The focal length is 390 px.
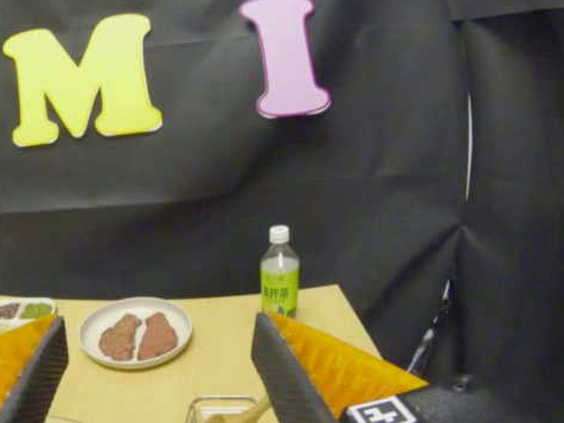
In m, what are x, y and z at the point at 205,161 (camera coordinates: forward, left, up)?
(0.803, 0.163, 0.122)

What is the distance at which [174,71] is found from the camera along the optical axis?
0.738m

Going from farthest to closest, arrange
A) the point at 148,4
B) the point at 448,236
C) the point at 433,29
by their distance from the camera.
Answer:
the point at 448,236 > the point at 433,29 > the point at 148,4

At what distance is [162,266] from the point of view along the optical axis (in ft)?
2.801

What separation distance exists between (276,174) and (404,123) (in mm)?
342

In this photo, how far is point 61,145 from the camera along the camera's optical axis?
716 mm

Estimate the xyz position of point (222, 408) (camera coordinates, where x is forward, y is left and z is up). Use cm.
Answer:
(37.1, 4.6, -24.9)

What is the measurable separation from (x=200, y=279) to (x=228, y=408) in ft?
1.772

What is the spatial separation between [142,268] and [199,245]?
5.89 inches

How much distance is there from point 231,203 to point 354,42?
0.511 metres

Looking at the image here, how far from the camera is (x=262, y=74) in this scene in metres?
0.775

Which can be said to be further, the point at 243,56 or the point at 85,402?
the point at 243,56

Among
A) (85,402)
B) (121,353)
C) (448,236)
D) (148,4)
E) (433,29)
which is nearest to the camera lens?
(85,402)

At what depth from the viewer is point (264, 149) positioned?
2.695ft

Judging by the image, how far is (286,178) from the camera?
85.1 cm

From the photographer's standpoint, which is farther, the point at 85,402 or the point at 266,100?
the point at 266,100

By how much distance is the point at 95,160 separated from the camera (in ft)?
2.450

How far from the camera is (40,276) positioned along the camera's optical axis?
785 millimetres

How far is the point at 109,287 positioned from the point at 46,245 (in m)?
0.192

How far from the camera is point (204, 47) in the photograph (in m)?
0.737

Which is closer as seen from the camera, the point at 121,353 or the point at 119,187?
the point at 121,353

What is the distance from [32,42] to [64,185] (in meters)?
0.394

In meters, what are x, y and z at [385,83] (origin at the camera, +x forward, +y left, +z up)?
(0.831, -0.262, 0.321)
